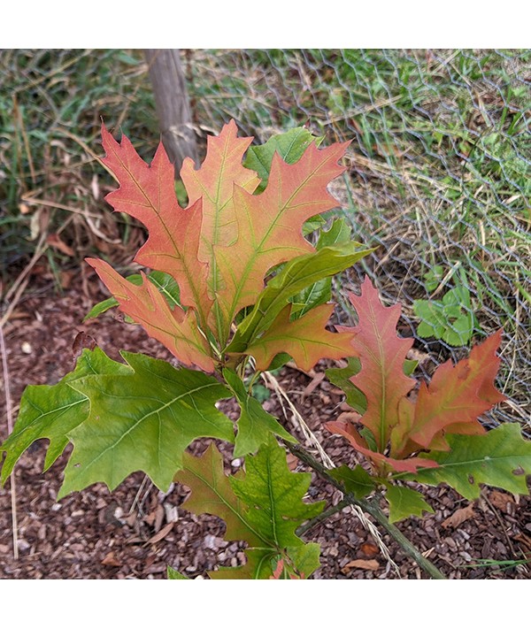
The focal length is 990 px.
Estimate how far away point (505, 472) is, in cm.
59.9
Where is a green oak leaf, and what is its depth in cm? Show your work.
Pixel: (143, 423)
Endpoints: (65, 469), (219, 384)
Size in pixels = sqrt((219 - 65)^2 + (469 - 384)^2) = 176 px
True size ≈ 10.2 cm
Depth = focal length * true size / size in pixels = 990 * 10.2 / 176 = 57.4 cm
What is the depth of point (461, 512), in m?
0.835
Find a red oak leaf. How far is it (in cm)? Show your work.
Pixel: (160, 218)
Endpoints: (103, 126), (208, 311)
Size in pixels = sqrt((208 - 103)^2 + (311 - 126)^2) = 213 px
True size ≈ 12.9 cm
Depth = focal length * true size / size in pixels = 990 * 12.9 / 213 = 60.0 cm
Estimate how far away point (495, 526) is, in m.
0.827
